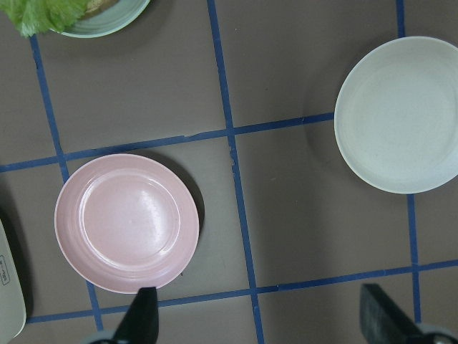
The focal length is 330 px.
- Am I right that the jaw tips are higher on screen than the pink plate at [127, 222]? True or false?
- False.
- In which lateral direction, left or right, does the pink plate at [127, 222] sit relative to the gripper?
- My answer: left.
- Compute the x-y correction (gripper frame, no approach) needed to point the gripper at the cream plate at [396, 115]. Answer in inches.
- Move 8.5in right and 4.1in up.
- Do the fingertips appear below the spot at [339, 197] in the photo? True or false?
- True.
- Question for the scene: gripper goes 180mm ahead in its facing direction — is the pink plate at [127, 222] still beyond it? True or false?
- True
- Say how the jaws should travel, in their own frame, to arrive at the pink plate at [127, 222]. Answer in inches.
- Go 6.5in left, 2.0in down and 12.8in forward.
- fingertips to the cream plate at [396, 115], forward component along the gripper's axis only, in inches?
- About 12.0in along the axis.
